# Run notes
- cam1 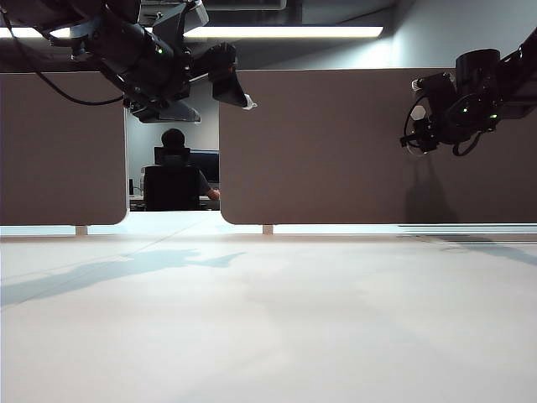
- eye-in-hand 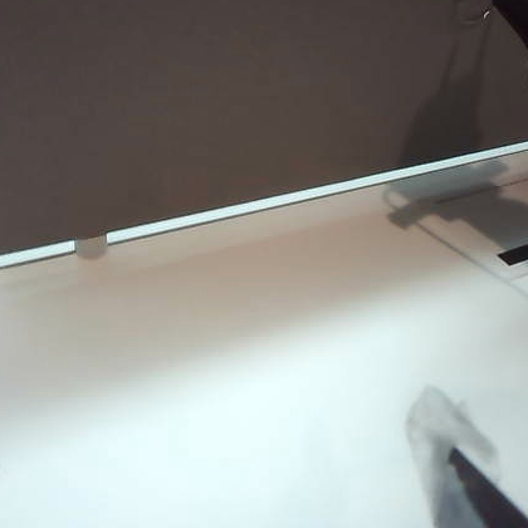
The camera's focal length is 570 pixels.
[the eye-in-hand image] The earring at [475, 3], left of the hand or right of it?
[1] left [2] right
2

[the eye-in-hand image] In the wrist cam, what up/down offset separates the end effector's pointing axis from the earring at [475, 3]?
0.7 inches up

